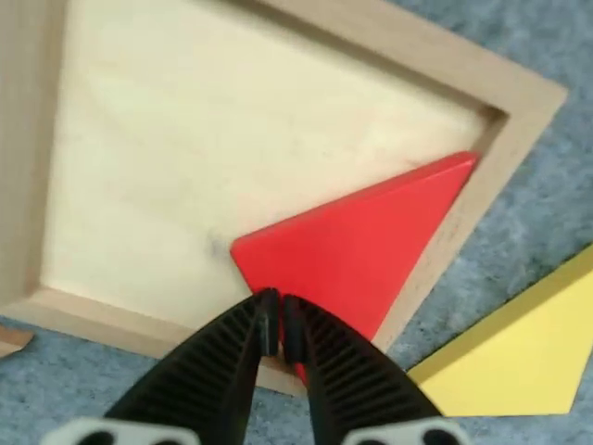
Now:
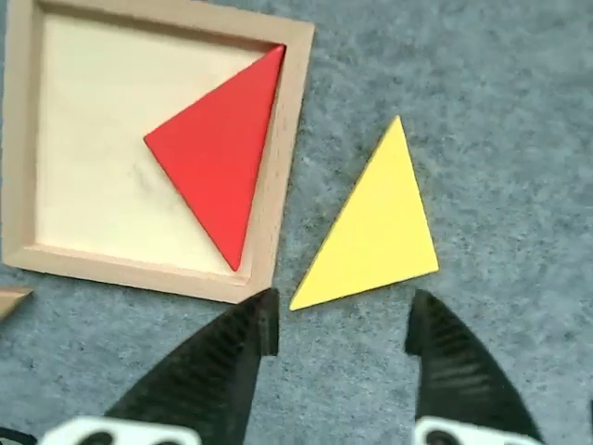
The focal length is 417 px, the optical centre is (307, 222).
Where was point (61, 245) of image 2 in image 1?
[77, 293]
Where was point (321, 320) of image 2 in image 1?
hidden
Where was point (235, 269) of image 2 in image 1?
hidden
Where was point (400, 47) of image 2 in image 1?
out of view
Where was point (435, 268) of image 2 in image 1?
[566, 411]
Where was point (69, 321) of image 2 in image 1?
[78, 368]
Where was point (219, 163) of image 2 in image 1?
[340, 256]
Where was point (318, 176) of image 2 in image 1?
[462, 279]
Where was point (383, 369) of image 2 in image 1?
out of view
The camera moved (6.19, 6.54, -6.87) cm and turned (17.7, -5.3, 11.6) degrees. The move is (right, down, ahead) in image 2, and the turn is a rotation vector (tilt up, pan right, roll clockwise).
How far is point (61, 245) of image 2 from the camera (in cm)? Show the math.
Same point in image 1: (77, 293)
Lens distortion: small
Without the rotation = (77, 293) rotated by (-17.7, 5.3, -11.6) degrees = (134, 477)
Disparity in y = 477 − 245 = 232 px
Pixels from centre = 477 − 222 = 255 px
Depth = (focal length × move down − pixels from centre × move ahead) / disparity = (417 × 6.54 − 255 × (-6.87)) / 232 = (2727.18 − (-1751.85)) / 232 = 4479.03 / 232 = 19.3 cm
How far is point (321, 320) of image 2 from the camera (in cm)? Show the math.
Same point in image 1: hidden, so can't triangulate
Depth by eye ≈ 19.9 cm
